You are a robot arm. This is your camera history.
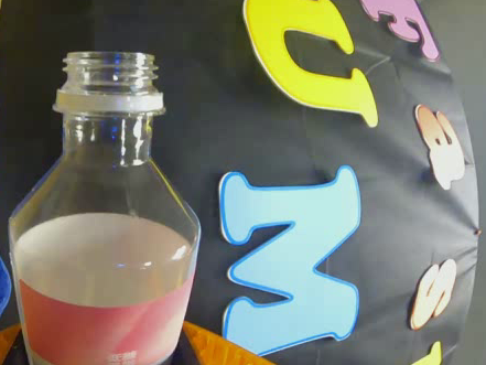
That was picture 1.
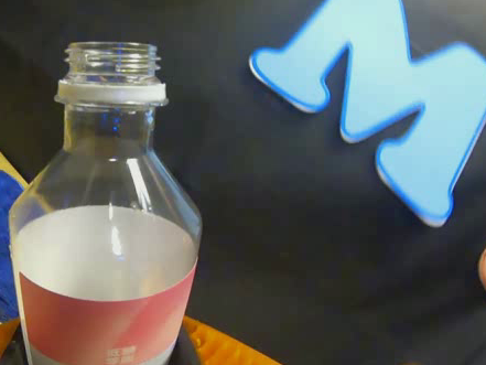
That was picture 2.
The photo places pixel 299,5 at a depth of 437 millimeters.
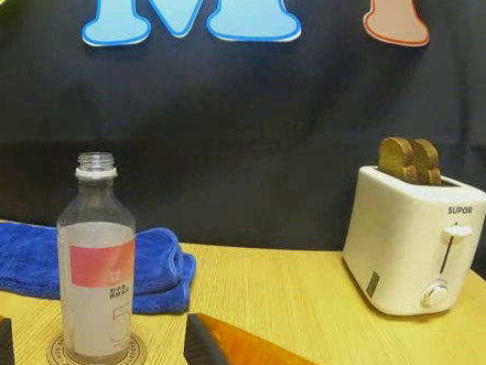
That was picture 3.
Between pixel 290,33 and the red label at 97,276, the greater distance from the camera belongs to pixel 290,33.
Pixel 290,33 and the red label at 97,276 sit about 464 millimeters from each other.
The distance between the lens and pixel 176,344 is 290 millimeters.
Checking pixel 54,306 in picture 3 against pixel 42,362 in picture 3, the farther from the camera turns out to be pixel 54,306 in picture 3.
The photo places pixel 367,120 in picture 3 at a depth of 524 millimeters.
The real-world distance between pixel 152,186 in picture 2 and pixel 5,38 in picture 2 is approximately 563 millimeters.
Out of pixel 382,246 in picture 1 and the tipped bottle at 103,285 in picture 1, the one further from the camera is pixel 382,246 in picture 1.
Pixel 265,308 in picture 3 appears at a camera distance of 373 millimeters.
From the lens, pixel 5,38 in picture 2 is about 440 millimeters away.
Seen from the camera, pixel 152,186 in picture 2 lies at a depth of 96 millimeters.
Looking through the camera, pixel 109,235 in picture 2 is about 84 millimeters away.
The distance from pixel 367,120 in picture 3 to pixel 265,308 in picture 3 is 340 millimeters.
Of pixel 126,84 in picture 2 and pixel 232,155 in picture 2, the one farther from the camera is pixel 232,155 in picture 2.
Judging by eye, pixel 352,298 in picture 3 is 397 millimeters from the camera.
